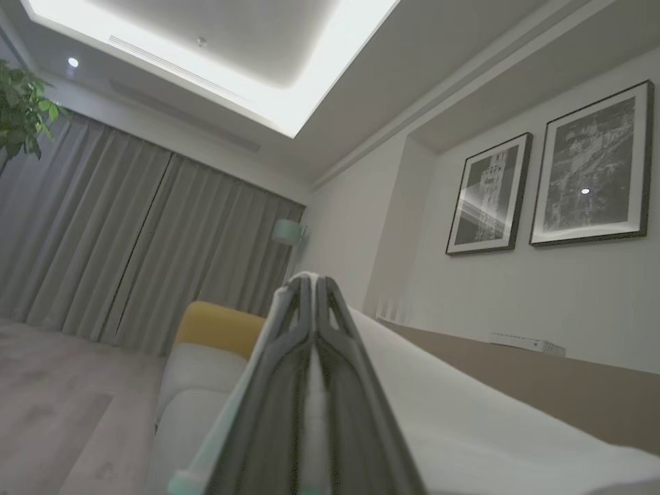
- the point at column 30, row 113 vs the point at column 29, row 454 nearer: The point at column 29, row 454
- lens-to-point at column 220, row 277 distance: 3.55 m
- straight-line distance the point at column 141, row 331 to the point at column 144, row 267: 0.63 m
- farther from lens, the point at column 133, row 76 or the point at column 190, row 265: The point at column 190, row 265
- the point at column 144, row 267 depth value: 3.24 m
- the point at column 141, row 331 depth estimate: 3.16 m
